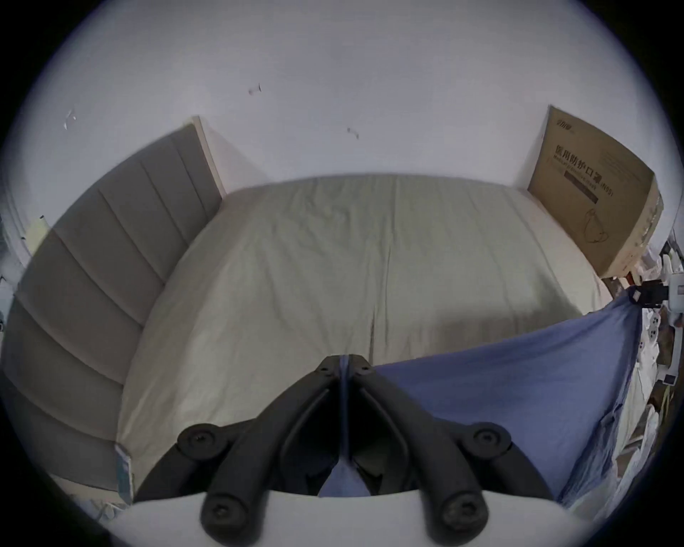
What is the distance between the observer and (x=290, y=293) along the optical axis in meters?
0.385

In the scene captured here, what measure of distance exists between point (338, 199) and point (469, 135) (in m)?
0.613

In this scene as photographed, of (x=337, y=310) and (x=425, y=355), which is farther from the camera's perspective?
(x=337, y=310)

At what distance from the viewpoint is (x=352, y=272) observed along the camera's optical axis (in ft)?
1.345

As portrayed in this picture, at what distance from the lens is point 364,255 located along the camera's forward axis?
0.439 meters

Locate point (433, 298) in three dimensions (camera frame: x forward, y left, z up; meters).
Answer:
(0.355, -0.170, -0.045)

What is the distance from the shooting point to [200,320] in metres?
0.355

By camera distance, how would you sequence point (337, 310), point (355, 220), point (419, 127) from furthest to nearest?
point (419, 127) > point (355, 220) > point (337, 310)

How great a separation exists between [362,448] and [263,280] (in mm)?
389

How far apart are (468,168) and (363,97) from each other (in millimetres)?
522

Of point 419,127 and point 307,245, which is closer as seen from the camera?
point 307,245

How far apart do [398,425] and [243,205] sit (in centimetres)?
77.1

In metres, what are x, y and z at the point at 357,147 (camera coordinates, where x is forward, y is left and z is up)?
(0.671, -0.056, 0.479)

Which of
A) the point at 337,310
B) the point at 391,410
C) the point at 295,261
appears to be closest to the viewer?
the point at 391,410

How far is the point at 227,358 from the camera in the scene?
302mm

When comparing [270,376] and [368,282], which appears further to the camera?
[368,282]

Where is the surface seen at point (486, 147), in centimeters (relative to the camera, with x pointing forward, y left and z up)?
(60.4, -60.7, 53.5)

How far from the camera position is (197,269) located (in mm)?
459

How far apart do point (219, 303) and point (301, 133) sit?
2.103 ft

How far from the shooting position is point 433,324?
1.053 feet

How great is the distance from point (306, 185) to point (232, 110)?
432 millimetres

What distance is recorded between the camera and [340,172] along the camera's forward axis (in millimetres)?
749

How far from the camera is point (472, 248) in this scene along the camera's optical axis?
0.433 m
